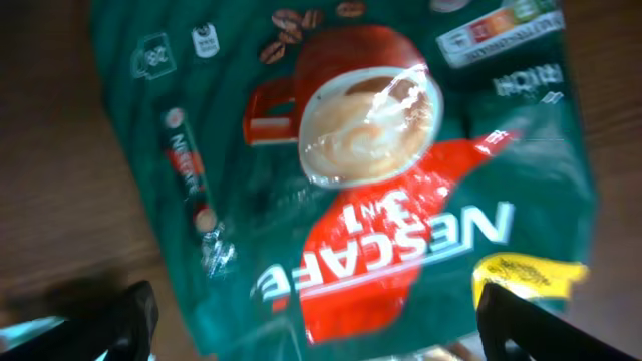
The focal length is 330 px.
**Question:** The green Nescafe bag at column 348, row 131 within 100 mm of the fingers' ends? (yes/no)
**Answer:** yes

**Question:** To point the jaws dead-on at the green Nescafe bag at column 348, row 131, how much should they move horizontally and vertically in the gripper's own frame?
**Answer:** 11 mm right, then 37 mm up

